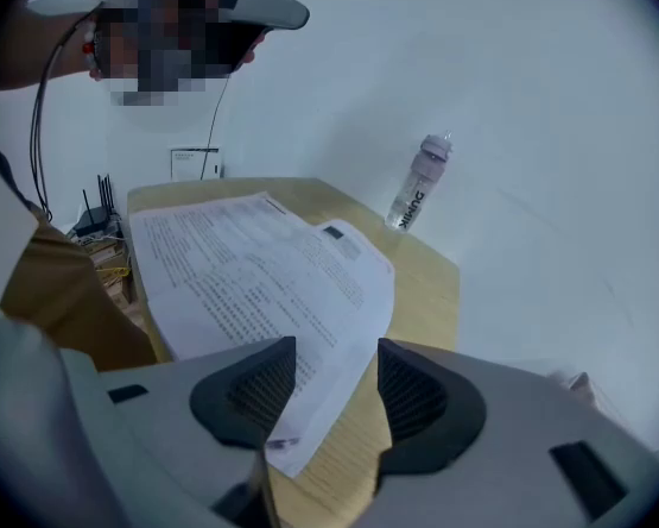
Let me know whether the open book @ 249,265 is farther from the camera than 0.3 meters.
No
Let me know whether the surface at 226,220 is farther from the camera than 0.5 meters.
No
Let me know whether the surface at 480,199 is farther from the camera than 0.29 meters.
Yes
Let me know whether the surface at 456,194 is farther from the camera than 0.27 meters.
Yes
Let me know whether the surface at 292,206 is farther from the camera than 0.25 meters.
Yes
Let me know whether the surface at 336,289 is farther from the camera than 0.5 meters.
No
